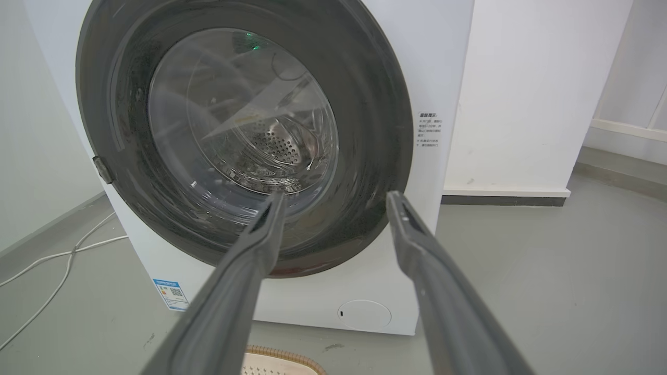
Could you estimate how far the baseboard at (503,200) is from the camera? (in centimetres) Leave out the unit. 99.4
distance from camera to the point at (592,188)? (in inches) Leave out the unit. 41.5
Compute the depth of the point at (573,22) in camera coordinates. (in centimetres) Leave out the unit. 68.8
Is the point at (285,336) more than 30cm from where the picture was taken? yep
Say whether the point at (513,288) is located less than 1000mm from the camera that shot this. yep
